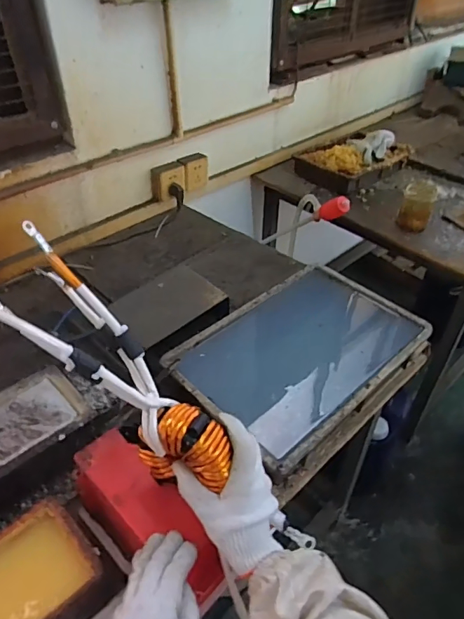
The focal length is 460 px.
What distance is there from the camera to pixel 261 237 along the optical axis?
5.596 feet

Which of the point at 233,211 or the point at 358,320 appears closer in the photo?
the point at 358,320

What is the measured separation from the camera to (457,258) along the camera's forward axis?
1.16 meters

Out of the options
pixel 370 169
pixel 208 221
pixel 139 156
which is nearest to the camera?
pixel 139 156

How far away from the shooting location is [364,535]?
1.38 metres

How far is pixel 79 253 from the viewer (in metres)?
1.17

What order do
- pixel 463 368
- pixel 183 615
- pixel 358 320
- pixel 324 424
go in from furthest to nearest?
pixel 463 368, pixel 358 320, pixel 324 424, pixel 183 615

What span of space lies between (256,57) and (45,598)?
1367mm

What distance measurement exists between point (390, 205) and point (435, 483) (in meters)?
0.92

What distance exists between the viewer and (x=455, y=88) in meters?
2.01

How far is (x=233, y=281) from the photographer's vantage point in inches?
42.34

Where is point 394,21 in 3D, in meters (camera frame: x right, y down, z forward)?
(0.642, -1.133, 1.812)

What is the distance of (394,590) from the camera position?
4.255ft

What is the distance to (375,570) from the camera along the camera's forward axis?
1289 millimetres

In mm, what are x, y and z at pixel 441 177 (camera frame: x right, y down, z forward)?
(711, -445, 1558)

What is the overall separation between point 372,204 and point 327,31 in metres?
0.62

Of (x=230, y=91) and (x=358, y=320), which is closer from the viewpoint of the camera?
(x=358, y=320)

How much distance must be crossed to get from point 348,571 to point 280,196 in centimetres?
116.0

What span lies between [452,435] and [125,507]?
137.4cm

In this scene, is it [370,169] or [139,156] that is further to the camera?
[370,169]

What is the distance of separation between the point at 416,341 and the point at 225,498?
1.736ft

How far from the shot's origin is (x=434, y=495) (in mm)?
1482

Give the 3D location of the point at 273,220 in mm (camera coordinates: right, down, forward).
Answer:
(149, -325, 1673)
